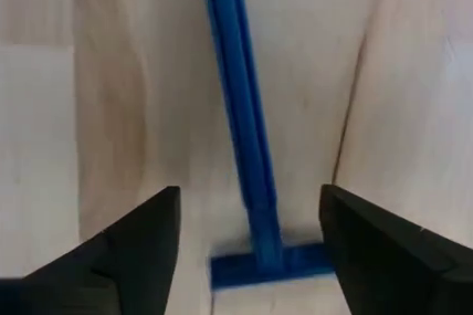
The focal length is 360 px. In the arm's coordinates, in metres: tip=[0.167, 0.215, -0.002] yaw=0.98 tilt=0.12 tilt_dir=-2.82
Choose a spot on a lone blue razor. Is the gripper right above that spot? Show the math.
Lone blue razor: at (242, 136)
Where the gripper would land: (258, 207)
Gap right in the image ≈ -0.005 m
Gap up in the image ≈ 0.023 m
Image right, in the arm's axes = (cos(yaw), sin(yaw)) = (cos(0.98), sin(0.98)) = (0.557, 0.830)
Image up, in the arm's axes = (-sin(yaw), cos(yaw)) = (-0.830, 0.557)
Move = gap right × image right + gap up × image up = -0.005 × (0.557, 0.830) + 0.023 × (-0.830, 0.557) = (-0.022, 0.009) m
New position = tip + move = (0.167, 0.215) + (-0.022, 0.009) = (0.145, 0.224) m
Distance to move = √((-0.022)² + 0.009²) = 0.024 m
Lined up (within 0.02 m)? 0.024 ≥ 0.02, so no
